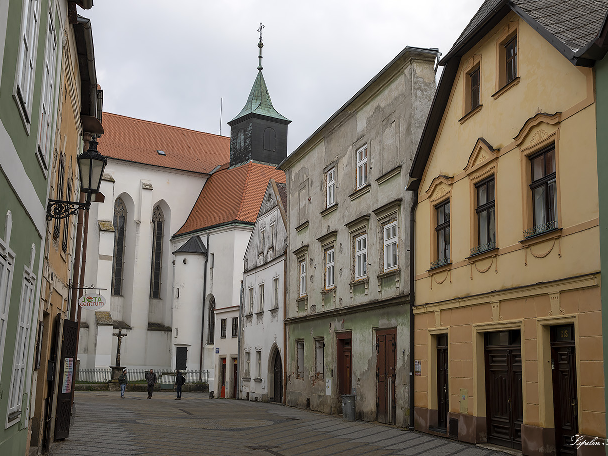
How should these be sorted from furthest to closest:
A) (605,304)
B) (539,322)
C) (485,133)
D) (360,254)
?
(360,254) → (485,133) → (539,322) → (605,304)

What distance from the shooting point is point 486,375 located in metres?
14.5

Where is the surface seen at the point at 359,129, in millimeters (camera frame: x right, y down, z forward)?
(1803, -3183, 22624)

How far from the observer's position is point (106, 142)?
5287 centimetres

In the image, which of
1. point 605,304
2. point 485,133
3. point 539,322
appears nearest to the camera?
point 605,304

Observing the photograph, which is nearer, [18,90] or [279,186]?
[18,90]

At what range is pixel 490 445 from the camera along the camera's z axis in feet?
45.8

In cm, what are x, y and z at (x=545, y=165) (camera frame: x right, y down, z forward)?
(441, -114, 1271)

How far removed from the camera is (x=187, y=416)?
2387 cm

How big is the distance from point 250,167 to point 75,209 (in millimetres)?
42747

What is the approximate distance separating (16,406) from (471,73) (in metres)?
11.9

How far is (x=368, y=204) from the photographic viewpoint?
70.1 feet

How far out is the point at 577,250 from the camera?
1140 centimetres

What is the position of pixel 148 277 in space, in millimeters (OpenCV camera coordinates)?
(-11443, 3655, 51582)

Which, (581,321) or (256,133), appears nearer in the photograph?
(581,321)

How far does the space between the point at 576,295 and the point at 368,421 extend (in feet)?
32.5

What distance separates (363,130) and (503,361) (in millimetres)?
10424

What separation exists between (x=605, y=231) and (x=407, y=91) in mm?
9654

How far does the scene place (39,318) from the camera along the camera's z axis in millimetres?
10680

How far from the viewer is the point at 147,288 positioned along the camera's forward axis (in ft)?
169

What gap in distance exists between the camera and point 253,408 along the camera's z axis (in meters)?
27.1

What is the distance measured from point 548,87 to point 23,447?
10.4 m

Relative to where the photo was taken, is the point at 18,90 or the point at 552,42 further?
the point at 552,42
